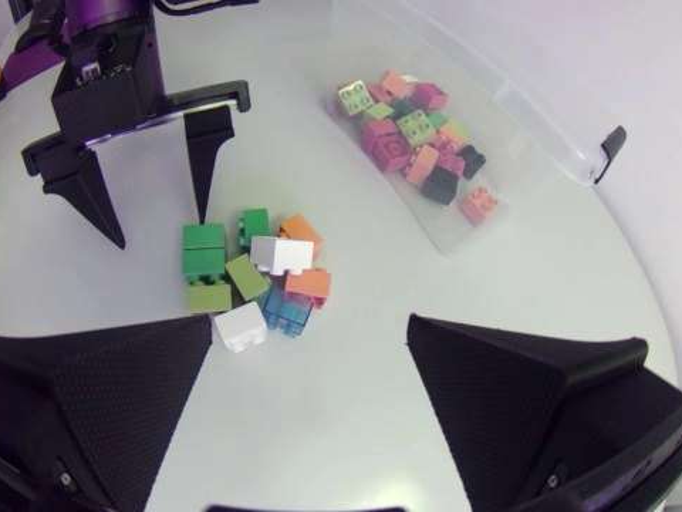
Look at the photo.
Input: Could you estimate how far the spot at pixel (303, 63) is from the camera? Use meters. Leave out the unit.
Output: 0.402
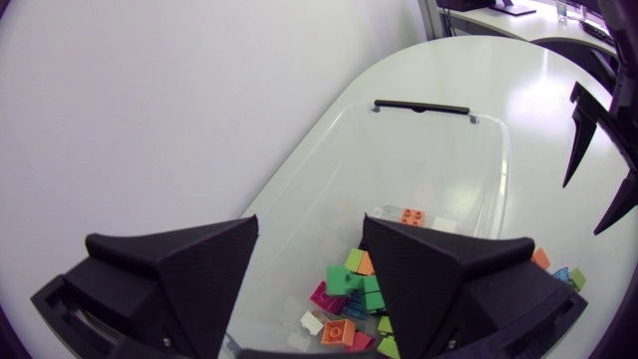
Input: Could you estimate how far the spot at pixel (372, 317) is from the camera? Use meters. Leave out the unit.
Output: 0.225
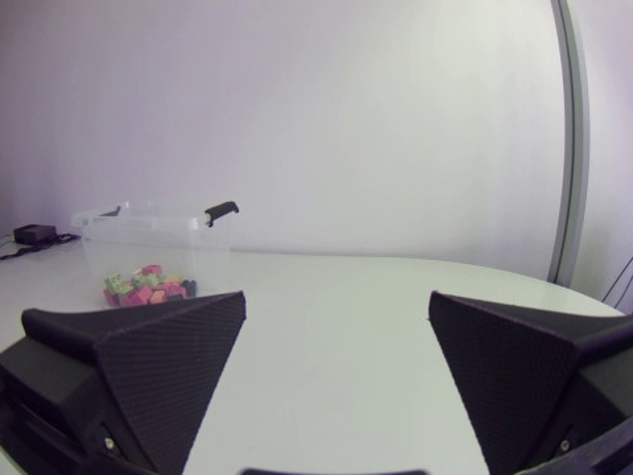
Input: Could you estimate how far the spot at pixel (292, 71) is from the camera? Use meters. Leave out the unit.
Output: 0.708
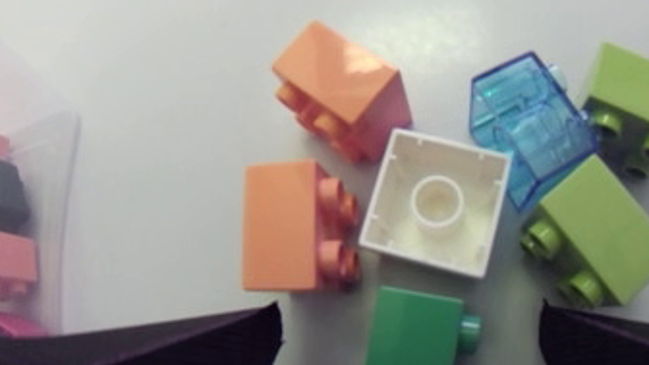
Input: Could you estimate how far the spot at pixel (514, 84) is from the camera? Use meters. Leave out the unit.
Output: 0.099
